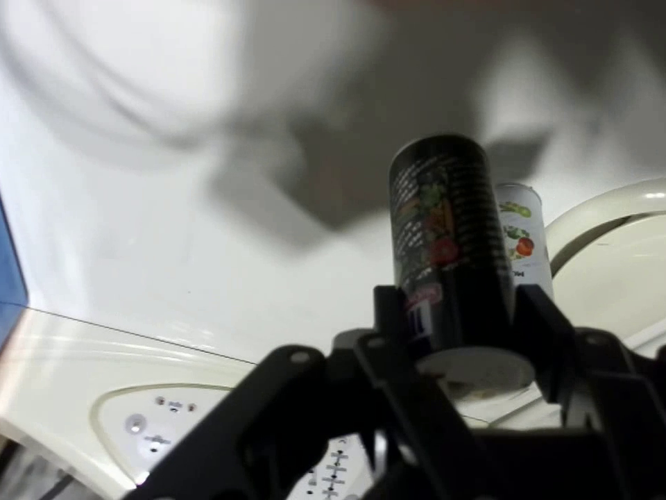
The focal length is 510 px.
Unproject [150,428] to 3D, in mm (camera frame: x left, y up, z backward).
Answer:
(187, -184, -537)

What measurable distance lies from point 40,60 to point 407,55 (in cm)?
19.2

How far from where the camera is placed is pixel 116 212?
36.8 cm

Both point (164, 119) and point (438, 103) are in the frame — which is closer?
point (438, 103)

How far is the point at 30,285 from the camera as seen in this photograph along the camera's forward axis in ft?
1.498

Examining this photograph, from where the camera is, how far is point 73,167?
0.339 meters

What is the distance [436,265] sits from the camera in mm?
164

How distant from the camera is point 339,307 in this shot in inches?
16.88

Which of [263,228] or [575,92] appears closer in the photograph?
[575,92]

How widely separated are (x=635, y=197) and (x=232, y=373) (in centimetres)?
40.0

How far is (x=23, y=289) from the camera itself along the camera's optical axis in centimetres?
45.8

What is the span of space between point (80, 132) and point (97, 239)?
0.106 metres

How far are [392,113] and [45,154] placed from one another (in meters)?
0.221

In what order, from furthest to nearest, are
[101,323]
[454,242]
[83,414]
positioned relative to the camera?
[83,414]
[101,323]
[454,242]

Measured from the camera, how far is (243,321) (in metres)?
0.464

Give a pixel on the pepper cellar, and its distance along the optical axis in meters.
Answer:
(441, 223), 0.173 meters

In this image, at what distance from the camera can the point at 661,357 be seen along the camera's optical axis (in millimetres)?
116

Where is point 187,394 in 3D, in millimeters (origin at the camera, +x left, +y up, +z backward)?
(142, -142, -509)
